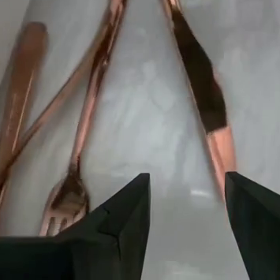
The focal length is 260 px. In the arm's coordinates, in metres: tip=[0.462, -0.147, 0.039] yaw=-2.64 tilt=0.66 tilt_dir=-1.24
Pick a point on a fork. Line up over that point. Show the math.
Fork: at (71, 189)
Spot straight below the gripper: (172, 191)
Error right in the image ≈ -0.054 m
Error up in the image ≈ -0.001 m
Image right, in the arm's axes = (cos(yaw), sin(yaw)) = (cos(-2.64), sin(-2.64)) = (-0.877, -0.481)
Image up, in the arm's axes = (-sin(yaw), cos(yaw)) = (0.481, -0.877)
Move = error right * image right + error up * image up = -0.054 * (-0.877, -0.481) + (-0.001) * (0.481, -0.877) = (0.047, 0.027) m
Target = tip + move = (0.462, -0.147) + (0.047, 0.027) = (0.509, -0.120) m
Distance to move = sqrt(0.047^2 + 0.027^2) = 0.054 m
Lined up to begin with (within 0.02 m)? 0.054 >= 0.02, so no
